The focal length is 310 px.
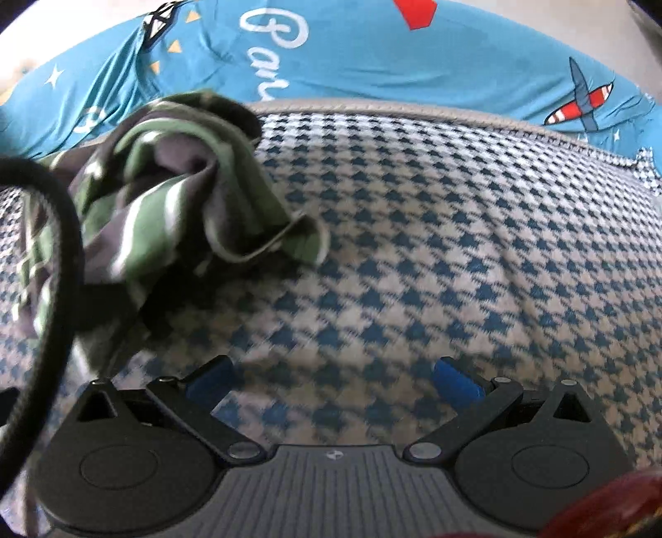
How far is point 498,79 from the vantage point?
0.889 ft

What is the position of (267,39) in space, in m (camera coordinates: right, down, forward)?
(-0.065, -0.243, 0.229)

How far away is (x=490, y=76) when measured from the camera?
0.27 m

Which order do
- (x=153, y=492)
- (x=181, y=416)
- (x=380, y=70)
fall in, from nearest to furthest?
1. (x=153, y=492)
2. (x=181, y=416)
3. (x=380, y=70)

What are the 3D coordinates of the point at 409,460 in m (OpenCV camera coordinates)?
(0.015, 0.035, 0.054)

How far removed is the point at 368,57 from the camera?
0.823 feet

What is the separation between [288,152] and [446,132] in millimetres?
190

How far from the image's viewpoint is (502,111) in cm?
29.4

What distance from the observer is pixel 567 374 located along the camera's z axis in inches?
6.81

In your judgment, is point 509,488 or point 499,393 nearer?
point 509,488

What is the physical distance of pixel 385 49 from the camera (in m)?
0.25

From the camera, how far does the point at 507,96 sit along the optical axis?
0.28 m

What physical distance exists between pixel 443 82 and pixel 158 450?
37.4 cm

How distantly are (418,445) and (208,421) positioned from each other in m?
0.05

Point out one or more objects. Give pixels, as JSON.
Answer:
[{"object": "black cable", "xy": [58, 248]}]

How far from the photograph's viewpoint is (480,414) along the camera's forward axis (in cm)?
6.8

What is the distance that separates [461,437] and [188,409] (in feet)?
0.22

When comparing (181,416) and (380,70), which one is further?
(380,70)
